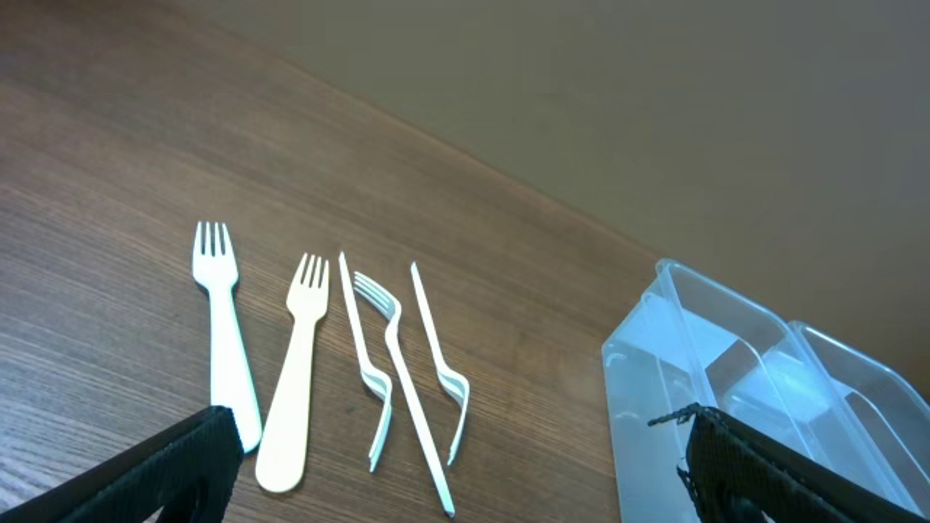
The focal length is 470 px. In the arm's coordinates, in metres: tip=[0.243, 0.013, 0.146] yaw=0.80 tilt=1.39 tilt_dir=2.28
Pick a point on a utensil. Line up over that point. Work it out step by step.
Utensil: at (454, 382)
Where the gripper would land: below the picture
Gap right in the picture ≈ 0.066 m
Gap up in the picture ≈ 0.145 m
Picture right, in the arm's axes = (cos(yaw), sin(yaw)) = (cos(0.80), sin(0.80)) = (0.697, 0.717)
Picture up, in the arm's axes = (-sin(yaw), cos(yaw)) = (-0.717, 0.697)
Move = gap right * picture right + gap up * picture up = 0.066 * (0.697, 0.717) + 0.145 * (-0.717, 0.697) = (-0.058, 0.148) m
New position = tip + move = (0.243, 0.013) + (-0.058, 0.148) = (0.185, 0.161) m
Distance to move = sqrt((-0.058)^2 + 0.148^2) = 0.159 m
Lined up before moving (within 0.02 m)? 0.159 >= 0.02, so no
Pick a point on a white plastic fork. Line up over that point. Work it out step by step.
White plastic fork: at (375, 378)
Where the gripper would land: below the picture
Gap right in the picture ≈ 0.014 m
Gap up in the picture ≈ 0.131 m
Picture right, in the arm's axes = (cos(yaw), sin(yaw)) = (cos(0.80), sin(0.80)) = (0.697, 0.717)
Picture up, in the arm's axes = (-sin(yaw), cos(yaw)) = (-0.717, 0.697)
Move = gap right * picture right + gap up * picture up = 0.014 * (0.697, 0.717) + 0.131 * (-0.717, 0.697) = (-0.084, 0.101) m
New position = tip + move = (0.243, 0.013) + (-0.084, 0.101) = (0.159, 0.114) m
Distance to move = sqrt((-0.084)^2 + 0.101^2) = 0.131 m
Lined up before moving (within 0.02 m)? 0.131 >= 0.02, so no
